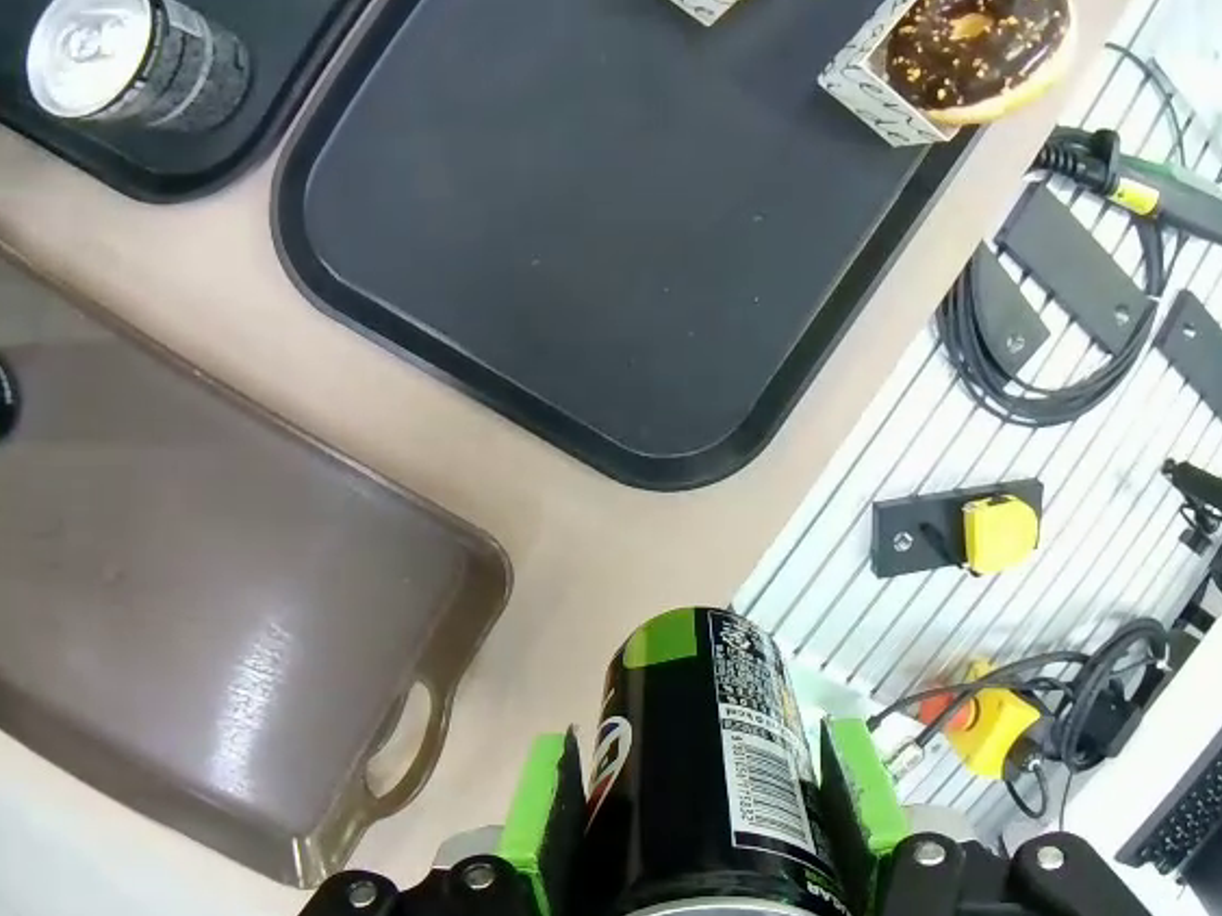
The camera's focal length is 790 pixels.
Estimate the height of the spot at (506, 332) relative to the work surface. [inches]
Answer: 0.0
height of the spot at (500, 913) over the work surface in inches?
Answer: 11.5
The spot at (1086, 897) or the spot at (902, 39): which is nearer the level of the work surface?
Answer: spot at (902, 39)
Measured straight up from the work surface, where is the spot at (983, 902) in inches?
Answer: 11.9
